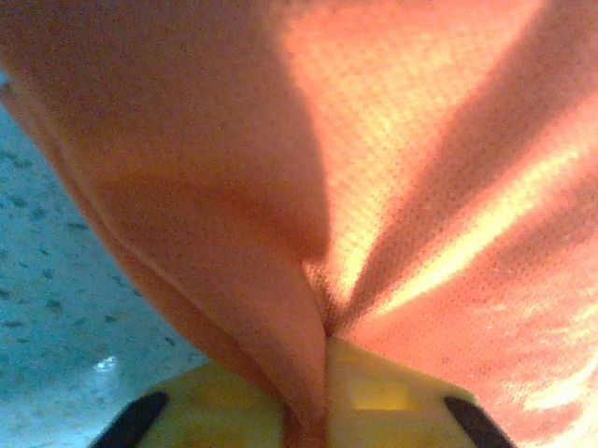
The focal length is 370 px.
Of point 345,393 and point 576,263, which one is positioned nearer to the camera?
point 345,393

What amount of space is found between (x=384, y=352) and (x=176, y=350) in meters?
0.06

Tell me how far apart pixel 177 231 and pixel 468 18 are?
6.9 centimetres

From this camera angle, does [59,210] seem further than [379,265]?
No

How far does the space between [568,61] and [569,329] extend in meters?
0.09

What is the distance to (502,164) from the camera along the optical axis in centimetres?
8.5

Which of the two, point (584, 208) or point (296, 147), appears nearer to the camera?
point (296, 147)

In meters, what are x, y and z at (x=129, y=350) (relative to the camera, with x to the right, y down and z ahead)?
(-0.036, 0.027, 0.077)

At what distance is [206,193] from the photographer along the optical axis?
0.225 ft

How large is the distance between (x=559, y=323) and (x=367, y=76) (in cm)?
10.6

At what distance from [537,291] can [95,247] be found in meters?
0.12

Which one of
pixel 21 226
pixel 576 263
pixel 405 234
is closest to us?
pixel 21 226

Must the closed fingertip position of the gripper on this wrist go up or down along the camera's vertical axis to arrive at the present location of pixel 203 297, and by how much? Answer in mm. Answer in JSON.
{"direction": "up", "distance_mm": 20}

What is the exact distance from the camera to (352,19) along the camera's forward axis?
0.208 feet

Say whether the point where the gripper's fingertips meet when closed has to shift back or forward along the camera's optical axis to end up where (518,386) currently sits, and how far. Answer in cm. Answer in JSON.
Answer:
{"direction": "forward", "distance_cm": 3.6}

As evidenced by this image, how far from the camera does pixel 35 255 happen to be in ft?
0.21

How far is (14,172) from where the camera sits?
0.188 feet

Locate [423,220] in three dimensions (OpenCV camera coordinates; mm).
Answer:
(29, -1, 86)

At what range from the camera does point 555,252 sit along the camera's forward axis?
0.337ft

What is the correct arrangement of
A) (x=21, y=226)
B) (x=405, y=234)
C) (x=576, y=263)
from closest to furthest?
(x=21, y=226) < (x=405, y=234) < (x=576, y=263)

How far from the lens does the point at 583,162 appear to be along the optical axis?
0.305 ft

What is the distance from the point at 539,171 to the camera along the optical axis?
0.297ft

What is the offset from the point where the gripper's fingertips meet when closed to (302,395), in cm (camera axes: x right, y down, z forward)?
(-0.1, -0.2, -2.6)

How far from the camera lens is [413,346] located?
0.10 meters

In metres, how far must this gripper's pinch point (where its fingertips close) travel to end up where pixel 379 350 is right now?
0.02

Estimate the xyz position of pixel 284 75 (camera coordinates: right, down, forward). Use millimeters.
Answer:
(-3, -26, 64)
